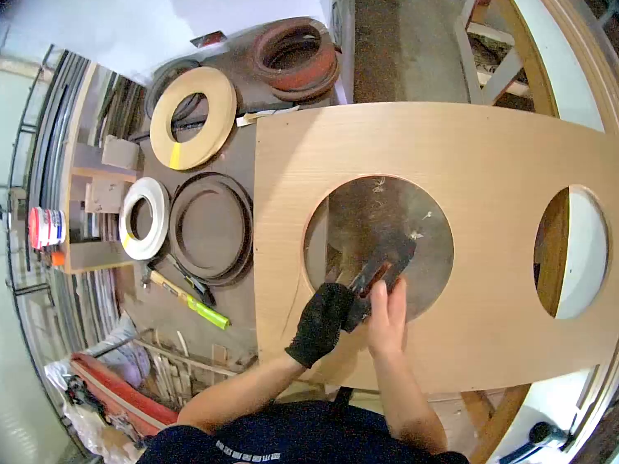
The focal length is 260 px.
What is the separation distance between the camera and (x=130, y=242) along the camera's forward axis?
0.622m

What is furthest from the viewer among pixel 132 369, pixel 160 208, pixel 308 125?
pixel 132 369

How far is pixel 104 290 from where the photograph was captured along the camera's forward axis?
163.7cm

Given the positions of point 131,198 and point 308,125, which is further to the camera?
point 131,198

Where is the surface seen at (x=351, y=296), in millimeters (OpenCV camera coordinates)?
(65, 101, 386)

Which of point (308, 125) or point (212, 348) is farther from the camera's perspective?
point (212, 348)

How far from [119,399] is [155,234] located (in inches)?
28.96

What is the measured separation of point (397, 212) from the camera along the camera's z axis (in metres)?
1.199

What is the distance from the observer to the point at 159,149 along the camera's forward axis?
579 millimetres

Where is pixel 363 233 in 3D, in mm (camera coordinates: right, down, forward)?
(259, 8, 1215)

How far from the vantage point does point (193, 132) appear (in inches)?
23.44

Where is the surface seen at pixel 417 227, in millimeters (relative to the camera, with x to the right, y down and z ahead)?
(534, -25, 1189)

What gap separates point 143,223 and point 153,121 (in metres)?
0.297

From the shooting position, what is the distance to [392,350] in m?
0.335

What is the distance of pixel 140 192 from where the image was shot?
0.601 m

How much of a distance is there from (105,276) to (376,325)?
2256 mm

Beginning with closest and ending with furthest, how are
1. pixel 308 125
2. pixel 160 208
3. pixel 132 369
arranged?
pixel 308 125
pixel 160 208
pixel 132 369

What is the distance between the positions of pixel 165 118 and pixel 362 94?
1013 mm

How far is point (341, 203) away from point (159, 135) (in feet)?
2.842

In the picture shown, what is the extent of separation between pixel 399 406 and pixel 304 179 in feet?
1.479

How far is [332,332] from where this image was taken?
0.371 m

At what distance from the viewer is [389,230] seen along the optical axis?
3.947 feet
